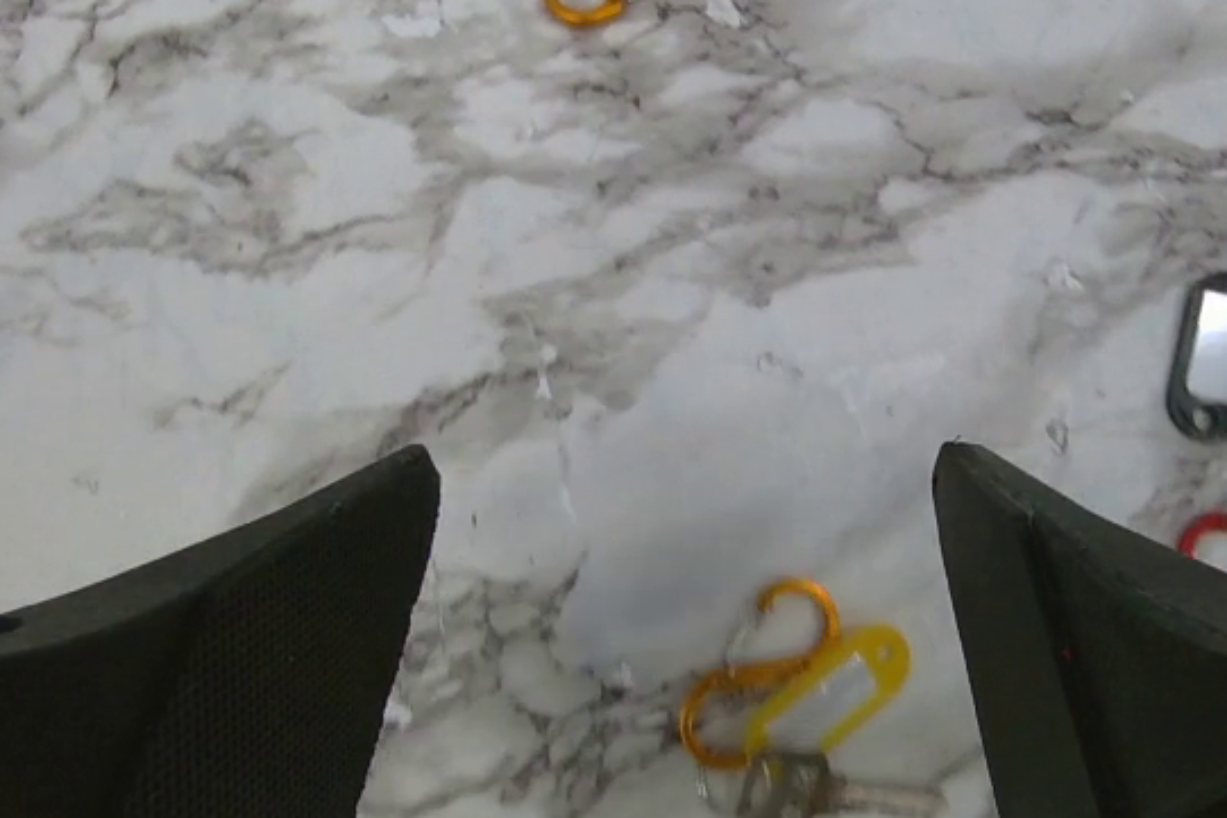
Does the left half of the photo contain less or more of the yellow-tagged key @ (853, 676) than the right half? Less.
To grab the red clip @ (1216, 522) from the side while staying clear of the yellow-tagged key @ (853, 676), approach from its left or right side, camera's view? Right.
